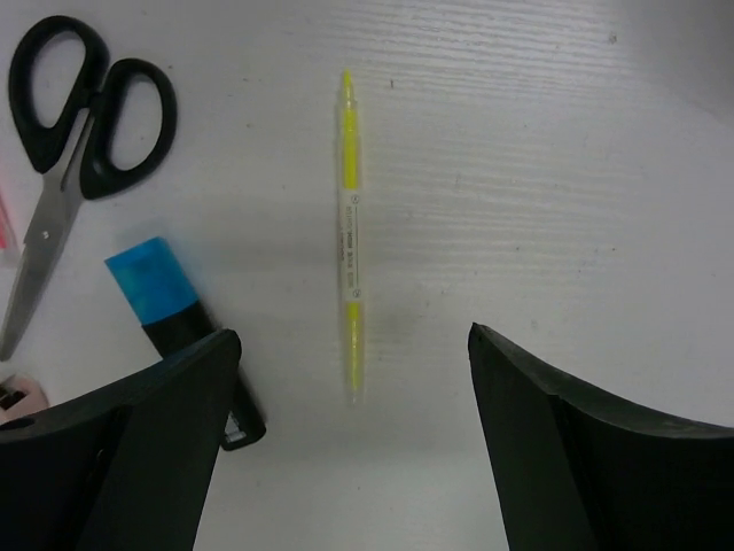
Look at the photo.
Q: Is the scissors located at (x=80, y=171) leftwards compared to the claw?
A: Yes
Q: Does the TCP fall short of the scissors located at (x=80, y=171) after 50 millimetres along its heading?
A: Yes
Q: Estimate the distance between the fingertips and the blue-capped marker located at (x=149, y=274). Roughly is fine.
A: About 10 centimetres
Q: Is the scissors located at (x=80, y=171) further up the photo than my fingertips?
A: Yes
